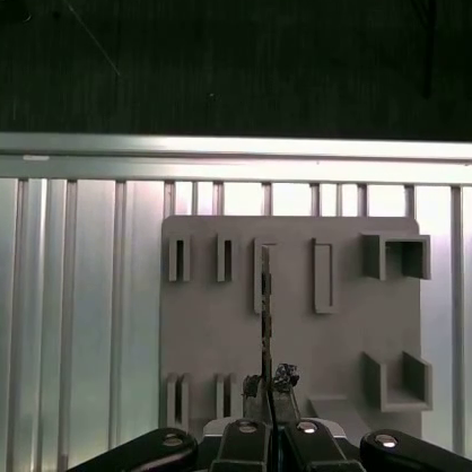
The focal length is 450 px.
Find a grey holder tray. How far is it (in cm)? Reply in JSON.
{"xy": [346, 273], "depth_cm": 35.8}
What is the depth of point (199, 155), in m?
0.366
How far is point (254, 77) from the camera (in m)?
1.196
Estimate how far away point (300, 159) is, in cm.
37.0
